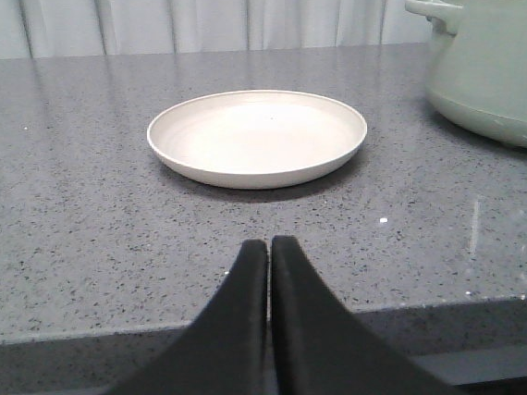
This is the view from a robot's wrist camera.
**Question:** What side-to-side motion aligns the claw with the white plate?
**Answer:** 0.2 inches left.

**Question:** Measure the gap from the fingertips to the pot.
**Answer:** Around 13.2 inches to the pot.

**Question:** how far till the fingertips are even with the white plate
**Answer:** Close to 12.3 inches.

